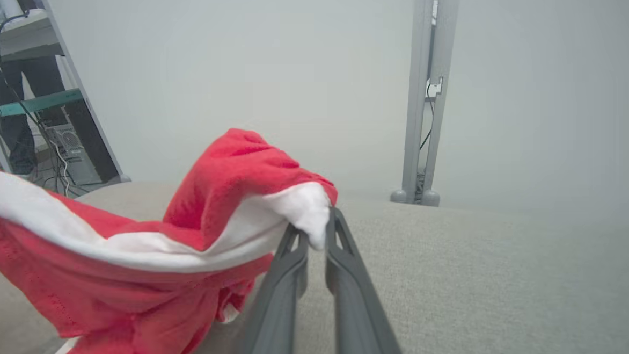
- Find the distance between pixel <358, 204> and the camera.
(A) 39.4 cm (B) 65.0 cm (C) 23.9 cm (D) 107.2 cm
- A
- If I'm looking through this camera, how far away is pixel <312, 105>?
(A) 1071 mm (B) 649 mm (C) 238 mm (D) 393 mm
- B
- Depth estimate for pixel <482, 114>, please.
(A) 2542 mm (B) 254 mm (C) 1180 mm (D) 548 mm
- D
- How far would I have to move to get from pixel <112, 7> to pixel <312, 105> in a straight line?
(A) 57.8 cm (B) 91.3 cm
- A
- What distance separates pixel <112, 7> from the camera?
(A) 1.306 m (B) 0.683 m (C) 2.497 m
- B
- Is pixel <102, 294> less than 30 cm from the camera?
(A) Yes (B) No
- A
